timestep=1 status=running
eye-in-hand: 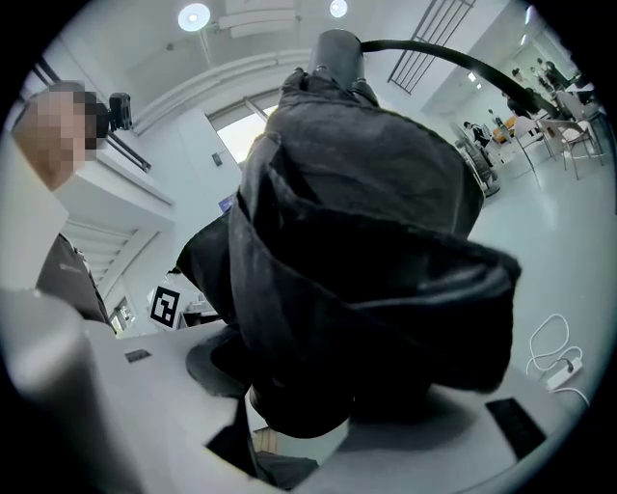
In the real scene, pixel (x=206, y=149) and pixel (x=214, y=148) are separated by 12 cm, point to point.
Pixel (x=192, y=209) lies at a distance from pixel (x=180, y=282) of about 94 cm.
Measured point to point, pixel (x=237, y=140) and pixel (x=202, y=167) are 75 cm apart.
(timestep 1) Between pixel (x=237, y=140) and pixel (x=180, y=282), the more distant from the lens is pixel (x=237, y=140).
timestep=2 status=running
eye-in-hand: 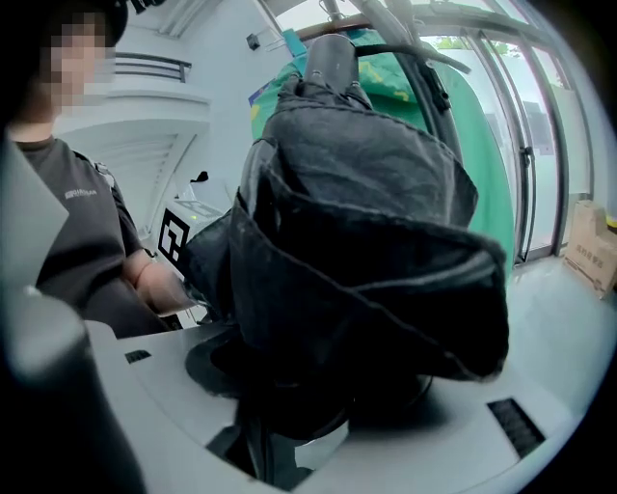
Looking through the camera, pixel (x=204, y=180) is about 119 cm away.
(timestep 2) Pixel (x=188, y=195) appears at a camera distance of 113 cm.
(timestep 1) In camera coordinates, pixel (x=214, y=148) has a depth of 165 cm.
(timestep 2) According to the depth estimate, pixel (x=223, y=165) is 127 cm from the camera.
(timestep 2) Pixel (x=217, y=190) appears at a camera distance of 126 cm.
